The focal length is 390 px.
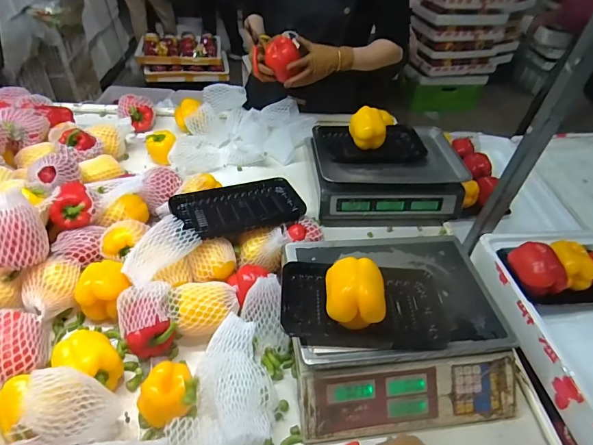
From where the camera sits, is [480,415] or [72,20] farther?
[72,20]

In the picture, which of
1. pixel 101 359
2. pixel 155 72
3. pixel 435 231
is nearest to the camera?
pixel 101 359

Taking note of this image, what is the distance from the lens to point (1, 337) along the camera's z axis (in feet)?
1.796

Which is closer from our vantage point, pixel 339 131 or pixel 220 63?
pixel 339 131

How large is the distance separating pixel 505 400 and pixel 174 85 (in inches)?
100.46

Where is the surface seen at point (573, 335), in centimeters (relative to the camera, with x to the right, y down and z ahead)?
(47.5, 19.3, 66.9)

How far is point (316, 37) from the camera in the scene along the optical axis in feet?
3.409

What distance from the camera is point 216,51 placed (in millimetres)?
2586

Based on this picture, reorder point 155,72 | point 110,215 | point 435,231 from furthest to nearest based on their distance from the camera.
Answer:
point 155,72 > point 435,231 > point 110,215

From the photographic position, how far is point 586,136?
133.0cm

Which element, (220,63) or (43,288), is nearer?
(43,288)

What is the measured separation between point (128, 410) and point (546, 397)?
0.632 metres

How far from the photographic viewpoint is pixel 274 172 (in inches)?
41.09

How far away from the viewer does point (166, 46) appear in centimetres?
250.2

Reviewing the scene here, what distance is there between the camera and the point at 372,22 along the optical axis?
108.2 cm

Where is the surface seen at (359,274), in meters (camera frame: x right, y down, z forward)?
(0.089, 0.073, 0.551)

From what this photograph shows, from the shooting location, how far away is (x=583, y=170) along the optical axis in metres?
1.299

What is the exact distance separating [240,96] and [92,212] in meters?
0.612

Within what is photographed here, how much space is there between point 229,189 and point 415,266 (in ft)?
1.320

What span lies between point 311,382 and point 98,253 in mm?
447

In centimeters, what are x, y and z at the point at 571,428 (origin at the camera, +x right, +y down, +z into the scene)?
(40.2, 30.1, 57.1)

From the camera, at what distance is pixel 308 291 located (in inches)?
23.83

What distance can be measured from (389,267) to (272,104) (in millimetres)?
666
